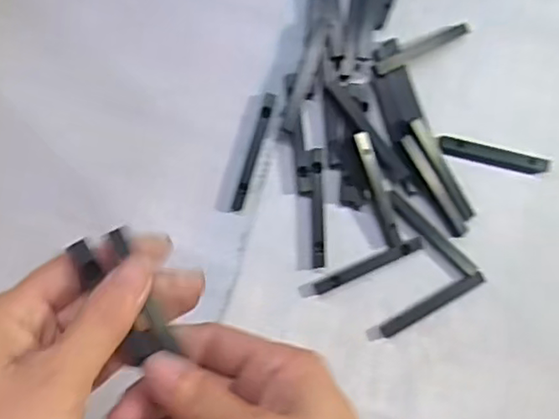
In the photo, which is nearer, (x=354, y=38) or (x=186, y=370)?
(x=186, y=370)

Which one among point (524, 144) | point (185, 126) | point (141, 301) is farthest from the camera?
point (524, 144)

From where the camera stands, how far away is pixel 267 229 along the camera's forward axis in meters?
0.395

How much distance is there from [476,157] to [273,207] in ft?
0.458

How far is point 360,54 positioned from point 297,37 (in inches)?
1.67

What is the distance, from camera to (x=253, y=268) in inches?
15.46

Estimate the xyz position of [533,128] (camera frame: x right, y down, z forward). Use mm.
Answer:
(175, -56, 437)

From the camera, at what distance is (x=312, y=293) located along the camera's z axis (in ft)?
1.303

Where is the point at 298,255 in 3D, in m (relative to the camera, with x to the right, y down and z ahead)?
(0.012, 0.029, 0.398)

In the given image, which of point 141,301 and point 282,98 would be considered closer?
point 141,301

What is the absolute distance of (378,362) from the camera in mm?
403

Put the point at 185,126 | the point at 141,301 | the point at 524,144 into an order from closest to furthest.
the point at 141,301, the point at 185,126, the point at 524,144

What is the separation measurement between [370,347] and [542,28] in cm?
24.6

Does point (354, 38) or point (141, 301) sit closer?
point (141, 301)

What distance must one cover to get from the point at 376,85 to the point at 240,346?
223 millimetres

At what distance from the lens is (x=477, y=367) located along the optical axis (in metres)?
0.417

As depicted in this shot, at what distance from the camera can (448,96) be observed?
0.420 meters

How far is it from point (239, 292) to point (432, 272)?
127mm

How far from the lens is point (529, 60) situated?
43.3 centimetres

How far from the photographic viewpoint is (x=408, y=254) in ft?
1.322

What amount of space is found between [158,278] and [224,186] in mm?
143

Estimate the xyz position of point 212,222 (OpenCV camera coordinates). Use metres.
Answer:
(-0.042, 0.008, 0.388)

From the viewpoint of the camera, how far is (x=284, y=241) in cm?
39.7
